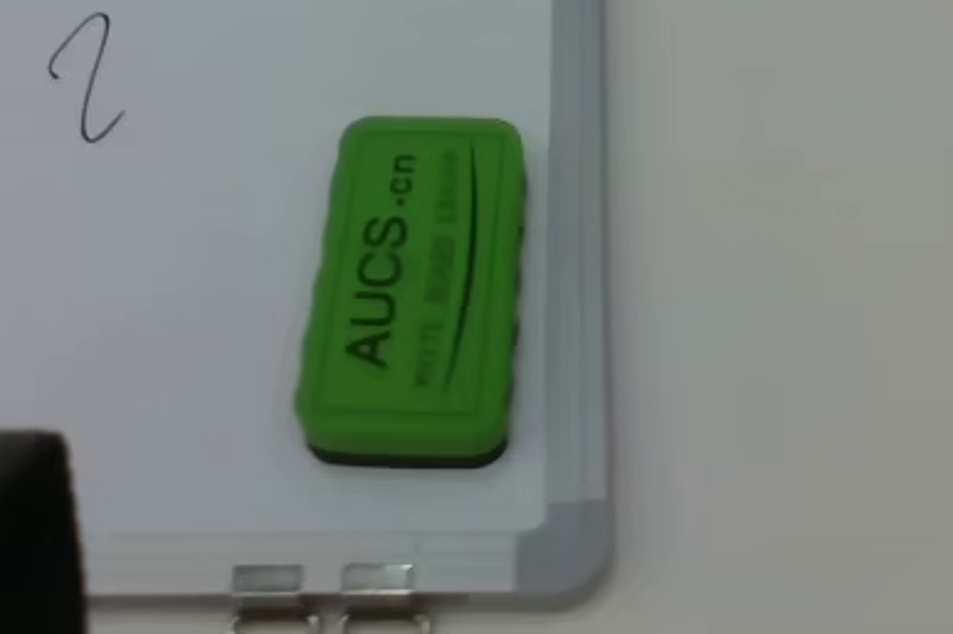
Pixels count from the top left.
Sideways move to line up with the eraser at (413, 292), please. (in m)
left by 0.034 metres

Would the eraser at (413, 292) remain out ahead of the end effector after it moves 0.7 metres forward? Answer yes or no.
no

